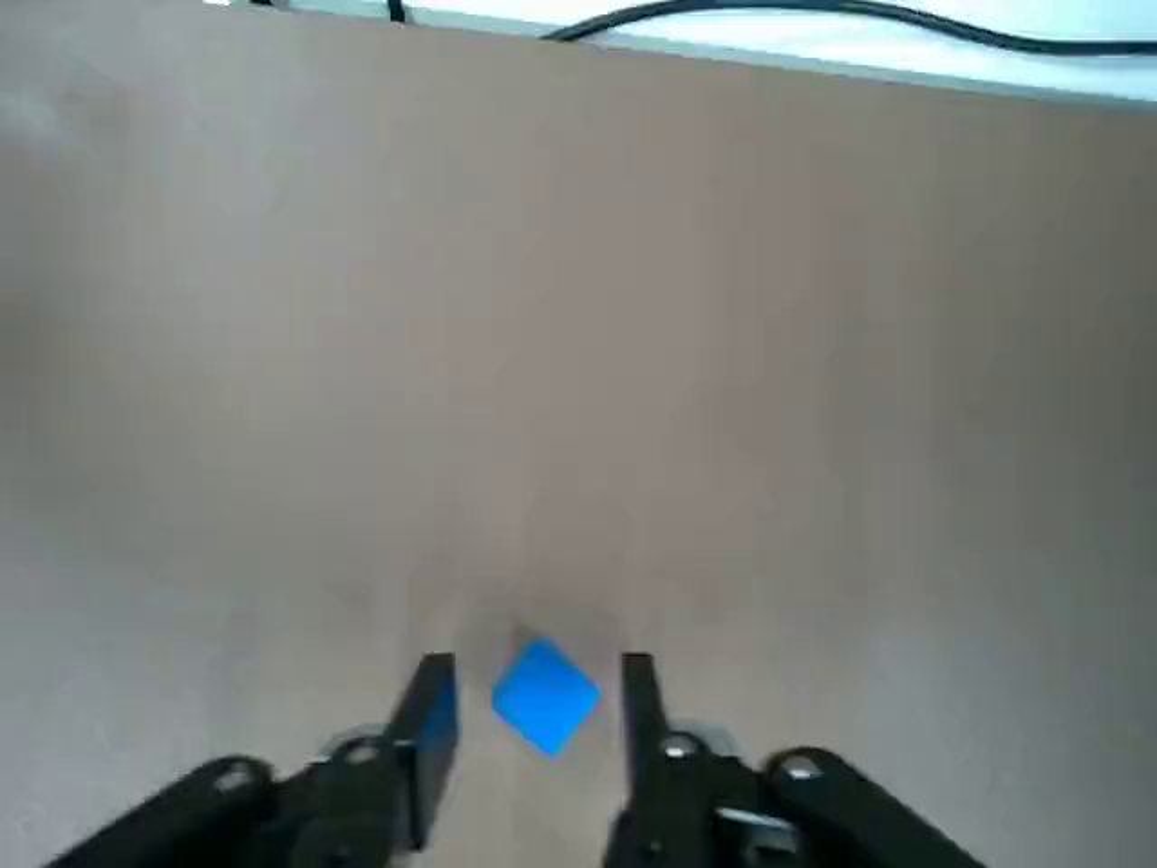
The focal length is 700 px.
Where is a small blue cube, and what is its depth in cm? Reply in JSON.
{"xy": [545, 695], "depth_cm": 18.9}
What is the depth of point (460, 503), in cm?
19.8
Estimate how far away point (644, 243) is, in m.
0.216
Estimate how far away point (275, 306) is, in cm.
20.2
